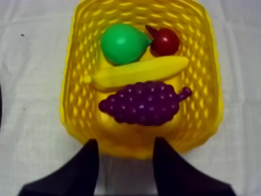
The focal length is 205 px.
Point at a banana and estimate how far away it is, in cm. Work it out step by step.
Location: (136, 72)
Edge pixels: (86, 82), (188, 63)
Size in the image = sqrt((188 - 86)**2 + (82 - 63)**2) = 104 px
True size ~ 15.3 cm
Depth = focal length * true size / size in the image = 205 * 15.3 / 104 = 30.2 cm
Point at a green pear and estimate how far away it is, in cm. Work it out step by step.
Location: (122, 43)
Edge pixels: (104, 32), (141, 57)
Size in the image = sqrt((141 - 104)**2 + (57 - 32)**2) = 45 px
True size ~ 6.8 cm
Depth = focal length * true size / size in the image = 205 * 6.8 / 45 = 31.0 cm
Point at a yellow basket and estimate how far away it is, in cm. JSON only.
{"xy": [73, 95], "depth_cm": 23.5}
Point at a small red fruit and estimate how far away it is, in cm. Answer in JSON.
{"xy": [164, 41], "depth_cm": 30.6}
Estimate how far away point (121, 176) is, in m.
0.289
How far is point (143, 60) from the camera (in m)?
0.320
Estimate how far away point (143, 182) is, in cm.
28.8
